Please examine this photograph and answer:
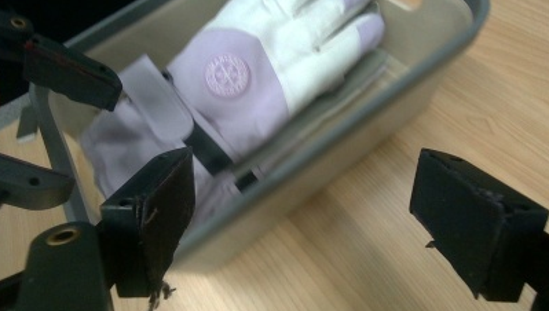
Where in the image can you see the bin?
[366, 125]

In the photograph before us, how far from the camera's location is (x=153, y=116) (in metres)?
0.192

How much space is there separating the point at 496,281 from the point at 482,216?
1.5 cm

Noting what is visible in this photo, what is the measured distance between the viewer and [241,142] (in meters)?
0.190

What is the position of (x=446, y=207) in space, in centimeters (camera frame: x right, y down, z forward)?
(4.7, 1.4, 8.1)

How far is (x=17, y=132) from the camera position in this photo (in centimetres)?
29.5

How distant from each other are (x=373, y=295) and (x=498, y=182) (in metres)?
0.144

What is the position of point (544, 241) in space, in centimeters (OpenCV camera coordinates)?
(5.8, 1.8, 6.4)

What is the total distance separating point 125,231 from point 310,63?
0.163 metres

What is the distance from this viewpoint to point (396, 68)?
0.264 meters

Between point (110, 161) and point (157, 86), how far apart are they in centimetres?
5.9

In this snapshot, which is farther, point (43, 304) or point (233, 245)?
point (233, 245)

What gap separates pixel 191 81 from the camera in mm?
198

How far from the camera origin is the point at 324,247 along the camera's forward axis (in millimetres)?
209

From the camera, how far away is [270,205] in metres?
0.174

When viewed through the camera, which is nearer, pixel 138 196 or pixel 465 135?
pixel 138 196

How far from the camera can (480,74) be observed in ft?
0.820

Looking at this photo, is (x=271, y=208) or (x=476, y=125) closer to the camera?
(x=271, y=208)
